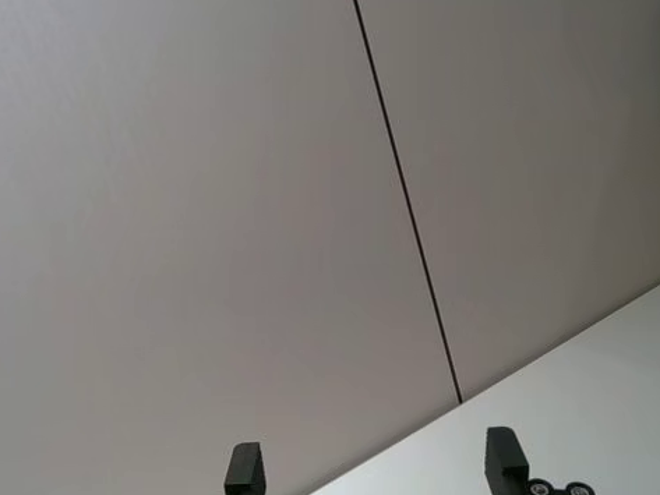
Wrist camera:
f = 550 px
I need to know if the spot at pixel (636, 127) is closer than 10 in to the camera. True or false?
=> False
which is deeper the spot at pixel (625, 49) or the spot at pixel (41, 215)
=> The spot at pixel (625, 49)
Which is more close to camera, the spot at pixel (263, 4) or the spot at pixel (582, 322)?
=> The spot at pixel (263, 4)
Find the distance between the spot at pixel (401, 307) and the camera.
=> Roughly 22.0 in
What's the camera's distance to the spot at pixel (504, 361)?
=> Roughly 24.7 in
